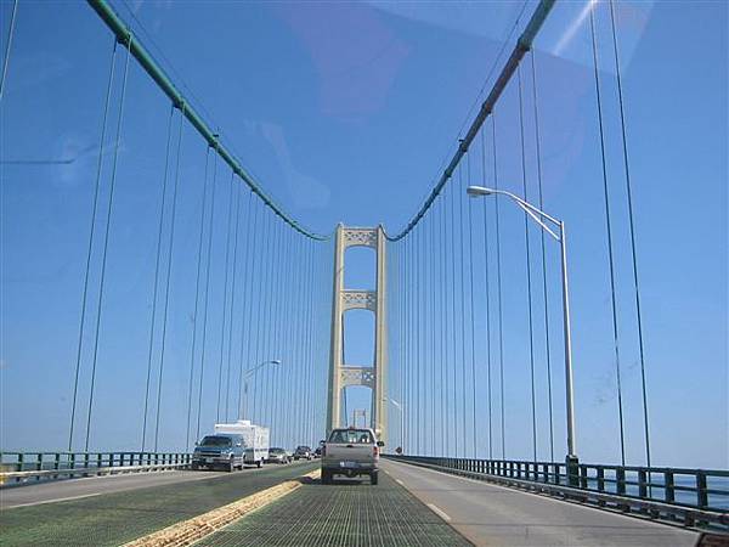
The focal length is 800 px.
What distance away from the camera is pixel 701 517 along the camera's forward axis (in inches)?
453

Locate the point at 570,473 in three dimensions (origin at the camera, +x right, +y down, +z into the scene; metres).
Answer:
(5.36, 5.20, 20.77)

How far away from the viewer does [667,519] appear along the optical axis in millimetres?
14211

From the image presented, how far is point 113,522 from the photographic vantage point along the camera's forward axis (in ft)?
37.1

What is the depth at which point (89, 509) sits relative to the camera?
1328 cm

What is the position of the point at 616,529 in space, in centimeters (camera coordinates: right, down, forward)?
(387, 393, 1225)

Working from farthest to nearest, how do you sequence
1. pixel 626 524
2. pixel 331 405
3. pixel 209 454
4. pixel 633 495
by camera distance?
pixel 331 405, pixel 209 454, pixel 633 495, pixel 626 524

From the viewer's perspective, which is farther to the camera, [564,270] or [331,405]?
[331,405]

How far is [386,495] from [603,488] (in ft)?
16.4

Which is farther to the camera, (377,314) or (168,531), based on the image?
(377,314)

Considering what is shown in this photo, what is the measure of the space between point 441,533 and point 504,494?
38.2ft

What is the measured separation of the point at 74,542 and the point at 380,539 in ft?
11.9

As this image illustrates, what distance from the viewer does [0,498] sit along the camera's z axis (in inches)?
639

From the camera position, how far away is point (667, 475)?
14.5 meters

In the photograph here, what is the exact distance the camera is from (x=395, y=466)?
57188 mm

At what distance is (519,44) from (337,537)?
2329 centimetres

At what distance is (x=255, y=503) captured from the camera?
14.6 m

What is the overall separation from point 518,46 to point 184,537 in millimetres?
24426

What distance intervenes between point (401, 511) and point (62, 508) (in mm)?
5840

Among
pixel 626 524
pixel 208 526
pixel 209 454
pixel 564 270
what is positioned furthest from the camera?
pixel 209 454

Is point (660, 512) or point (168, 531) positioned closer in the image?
point (168, 531)

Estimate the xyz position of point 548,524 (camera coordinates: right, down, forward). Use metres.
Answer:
(2.92, 3.98, 12.64)

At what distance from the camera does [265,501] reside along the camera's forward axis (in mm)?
15547
